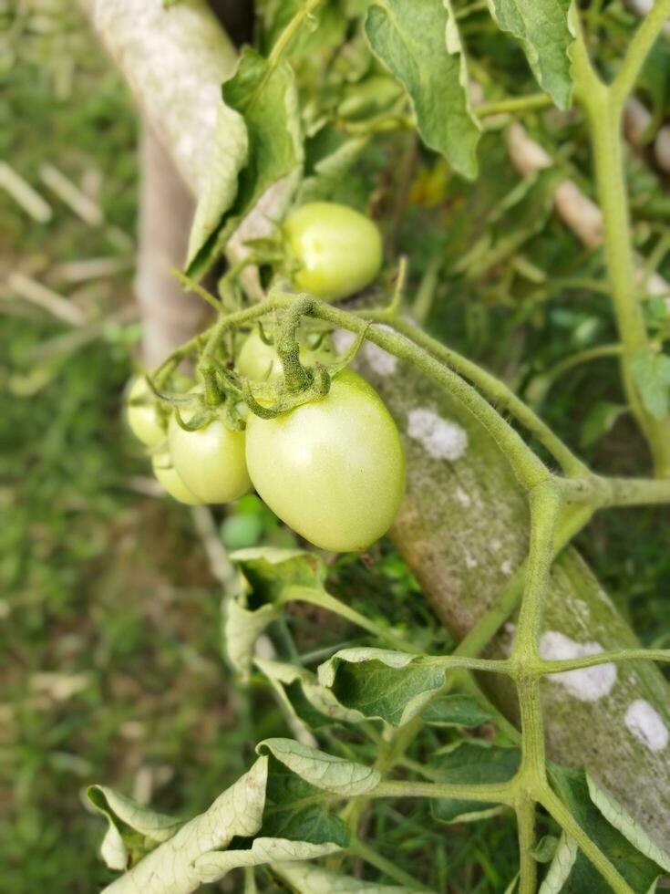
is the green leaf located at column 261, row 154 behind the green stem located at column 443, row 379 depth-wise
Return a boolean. true
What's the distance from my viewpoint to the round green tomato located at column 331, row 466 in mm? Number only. 374
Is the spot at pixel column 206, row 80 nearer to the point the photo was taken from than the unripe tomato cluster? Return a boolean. false
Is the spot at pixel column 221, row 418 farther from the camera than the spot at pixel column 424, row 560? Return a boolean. false
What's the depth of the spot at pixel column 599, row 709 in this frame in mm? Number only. 429
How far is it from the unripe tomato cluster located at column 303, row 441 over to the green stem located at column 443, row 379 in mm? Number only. 46
